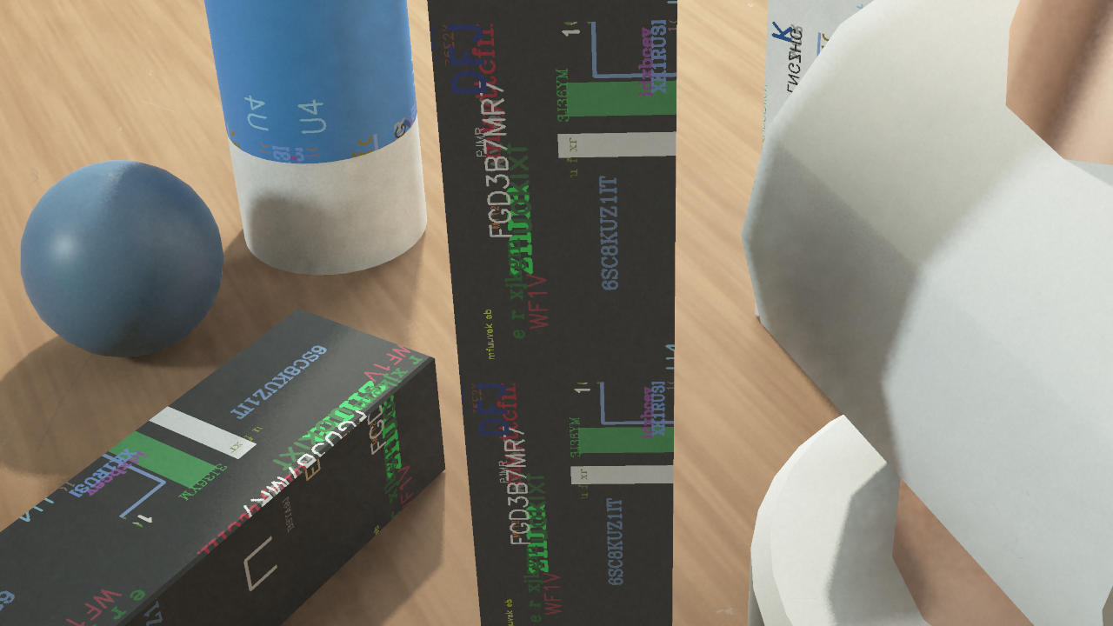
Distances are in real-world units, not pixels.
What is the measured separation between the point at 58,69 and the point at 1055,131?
0.469m

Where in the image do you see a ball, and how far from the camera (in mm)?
(122, 258), 436 mm

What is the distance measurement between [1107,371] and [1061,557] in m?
0.030

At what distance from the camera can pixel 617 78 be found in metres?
0.250

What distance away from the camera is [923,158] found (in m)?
0.286

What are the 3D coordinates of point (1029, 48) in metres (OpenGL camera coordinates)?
(0.081, 0.045, -0.273)

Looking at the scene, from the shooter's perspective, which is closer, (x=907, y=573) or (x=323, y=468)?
(x=907, y=573)

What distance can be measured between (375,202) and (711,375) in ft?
0.395

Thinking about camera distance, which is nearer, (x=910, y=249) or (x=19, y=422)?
(x=910, y=249)

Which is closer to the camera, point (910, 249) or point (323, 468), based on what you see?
point (910, 249)

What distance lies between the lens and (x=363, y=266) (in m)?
0.506

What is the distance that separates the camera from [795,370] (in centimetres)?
45.5

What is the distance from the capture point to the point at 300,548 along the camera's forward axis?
37.6cm

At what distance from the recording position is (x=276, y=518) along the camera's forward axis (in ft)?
1.196

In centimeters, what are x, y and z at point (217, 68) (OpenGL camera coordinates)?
(-10.2, 7.4, -48.4)

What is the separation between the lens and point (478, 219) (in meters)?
0.265

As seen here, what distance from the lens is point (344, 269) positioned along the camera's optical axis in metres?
0.505

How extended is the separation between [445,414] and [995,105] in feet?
0.677
